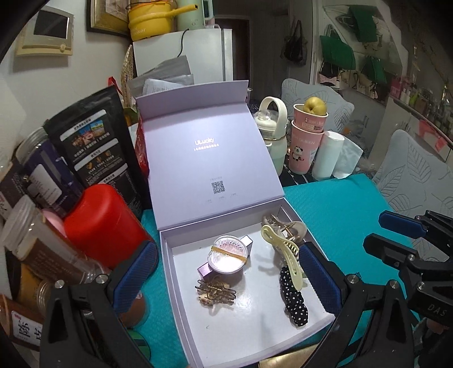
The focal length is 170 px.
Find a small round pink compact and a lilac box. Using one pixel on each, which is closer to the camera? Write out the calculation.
Small round pink compact: pixel (222, 261), depth: about 21.2 cm
Lilac box: pixel (214, 183), depth: about 28.5 cm
Comparison: 21.2 < 28.5
Answer: small round pink compact
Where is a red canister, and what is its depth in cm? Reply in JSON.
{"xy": [101, 225], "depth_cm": 16.1}
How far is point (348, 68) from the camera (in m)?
1.124
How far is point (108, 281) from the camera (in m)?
0.063
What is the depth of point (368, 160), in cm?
130.2
